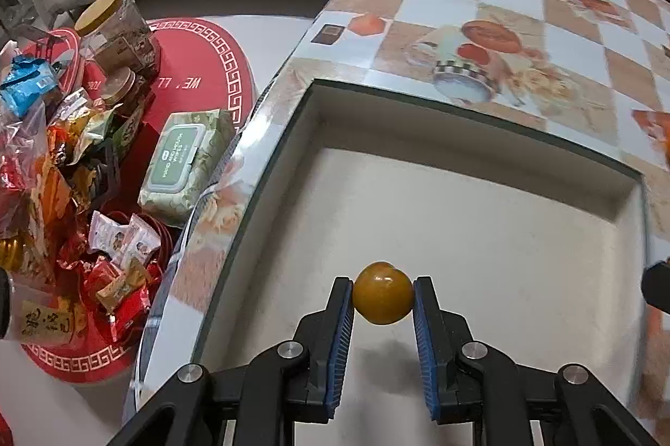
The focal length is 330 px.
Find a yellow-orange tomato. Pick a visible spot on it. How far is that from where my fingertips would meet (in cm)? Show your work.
Where the fingertips would meet: pixel (383, 288), depth ≈ 13.1 cm
Yellow-orange tomato: pixel (383, 293), depth ≈ 11.0 cm
Forward = object depth − fingertip depth = 11.0 − 13.1 = -2.1 cm
Right of the fingertips ≈ 0.0 cm
Down from the fingertips ≈ -0.4 cm
Straight-line distance = √(forward² + right² + down²) = √((-2.1)² + 0.0² + (-0.4)²) = 2.1 cm
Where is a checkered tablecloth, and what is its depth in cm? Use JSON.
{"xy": [542, 12], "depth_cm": 26.3}
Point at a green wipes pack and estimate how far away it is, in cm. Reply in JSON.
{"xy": [187, 163], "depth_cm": 34.7}
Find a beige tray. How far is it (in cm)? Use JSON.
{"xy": [467, 141], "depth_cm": 18.8}
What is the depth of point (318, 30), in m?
0.24
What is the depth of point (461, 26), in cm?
24.7
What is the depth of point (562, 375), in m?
0.07
